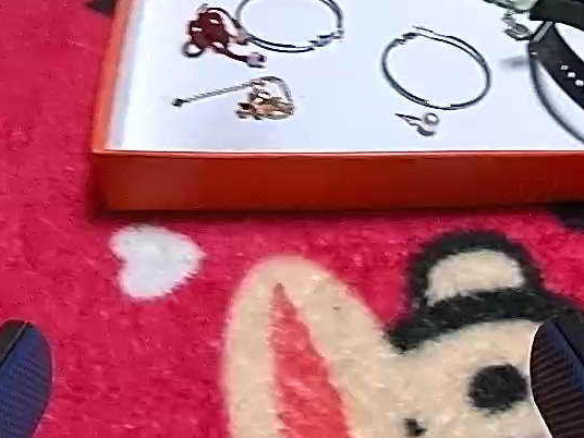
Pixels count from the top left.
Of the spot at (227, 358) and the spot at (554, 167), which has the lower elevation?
The spot at (227, 358).

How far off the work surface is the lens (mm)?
186 millimetres.

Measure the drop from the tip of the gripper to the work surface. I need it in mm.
69 millimetres.

